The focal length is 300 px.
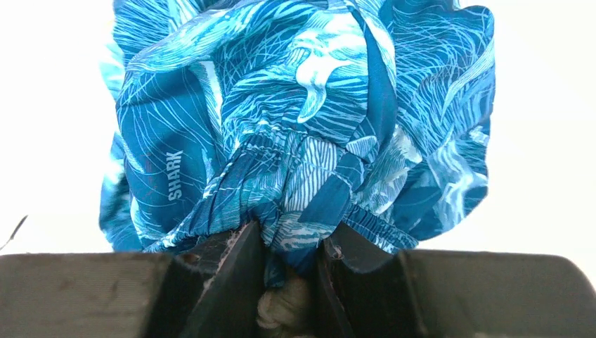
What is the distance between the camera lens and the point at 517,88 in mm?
212

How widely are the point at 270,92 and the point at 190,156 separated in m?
0.04

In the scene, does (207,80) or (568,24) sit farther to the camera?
(568,24)

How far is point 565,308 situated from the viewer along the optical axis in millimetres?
30

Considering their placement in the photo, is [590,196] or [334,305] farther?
[590,196]

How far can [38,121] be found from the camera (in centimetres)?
23.9

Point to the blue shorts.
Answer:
(294, 127)

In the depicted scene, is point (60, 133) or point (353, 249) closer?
point (353, 249)

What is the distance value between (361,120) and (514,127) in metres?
0.19

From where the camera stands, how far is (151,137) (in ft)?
0.36

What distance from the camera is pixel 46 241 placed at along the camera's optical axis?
252 mm

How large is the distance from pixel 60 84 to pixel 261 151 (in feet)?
0.77

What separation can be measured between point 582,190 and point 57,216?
1.338 ft

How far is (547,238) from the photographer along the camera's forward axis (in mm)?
225

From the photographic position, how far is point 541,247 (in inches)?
8.89

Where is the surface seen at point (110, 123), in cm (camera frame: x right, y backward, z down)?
(-14.5, -23.5, -3.4)

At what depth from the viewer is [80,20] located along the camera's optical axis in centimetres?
22.5

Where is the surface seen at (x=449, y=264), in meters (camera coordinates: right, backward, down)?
(0.017, -0.033, 0.011)
